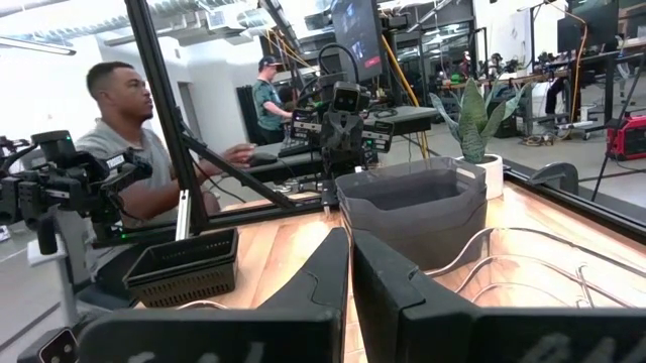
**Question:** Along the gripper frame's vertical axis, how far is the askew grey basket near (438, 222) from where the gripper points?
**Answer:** down: 15.2 centimetres

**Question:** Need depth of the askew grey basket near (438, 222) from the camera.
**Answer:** 44.7 centimetres

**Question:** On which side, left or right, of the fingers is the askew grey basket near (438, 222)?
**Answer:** right

